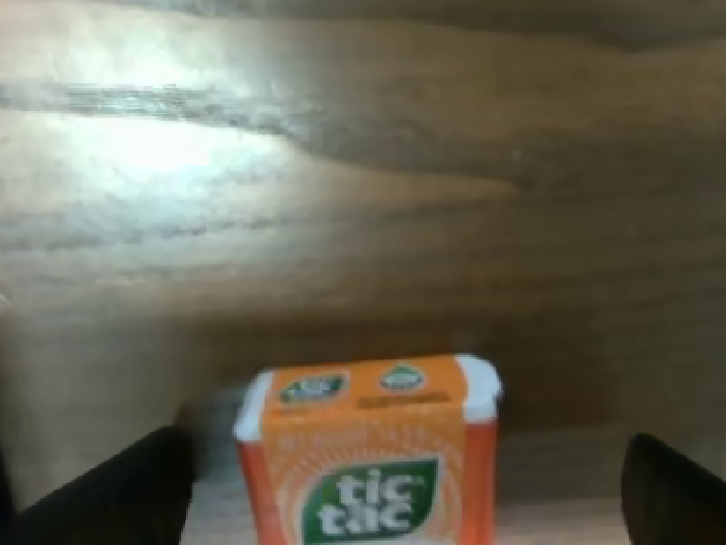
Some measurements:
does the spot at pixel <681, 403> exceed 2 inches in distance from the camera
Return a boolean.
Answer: true
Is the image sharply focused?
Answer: No, the image is noticeably blurry.
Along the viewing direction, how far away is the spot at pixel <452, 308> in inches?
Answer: roughly 3.7 inches
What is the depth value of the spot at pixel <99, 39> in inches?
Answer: roughly 3.1 inches
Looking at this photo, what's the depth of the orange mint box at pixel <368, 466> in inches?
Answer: roughly 3.1 inches
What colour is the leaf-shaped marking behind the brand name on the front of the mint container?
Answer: Green
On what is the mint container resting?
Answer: On a wooden surface
